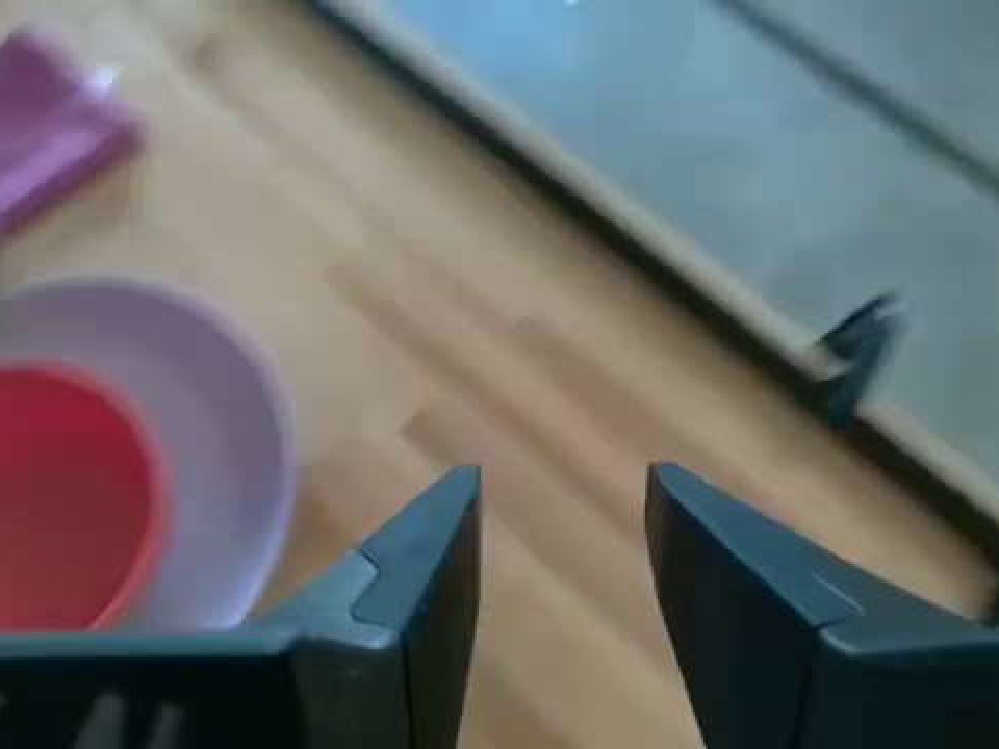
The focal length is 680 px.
In the photo, does the small red plastic bowl located at 3,508 need to be moved right or left to come in line with the stationary gripper?
Answer: Right.
is the wide lavender round plate located at 117,329 right of the gripper? Reply YES or NO.
Answer: NO.
With the small red plastic bowl located at 3,508 as the fixed target, is the wide lavender round plate located at 117,329 moved down or up in the image?
Answer: Down.
